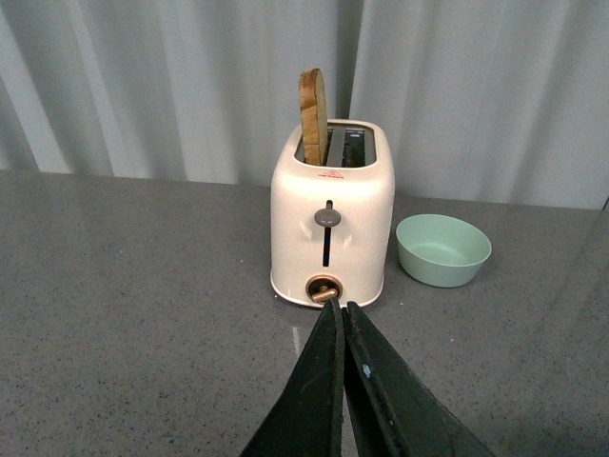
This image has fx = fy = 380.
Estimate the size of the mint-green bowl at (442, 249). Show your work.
Real span ≈ 11.4 cm
Opposite edges: (399, 250), (490, 250)
Span in pixels = 490 - 399 = 91 px
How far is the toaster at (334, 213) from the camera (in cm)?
37.7
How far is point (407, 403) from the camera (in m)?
0.064
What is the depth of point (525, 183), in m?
0.662
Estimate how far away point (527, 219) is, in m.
0.637
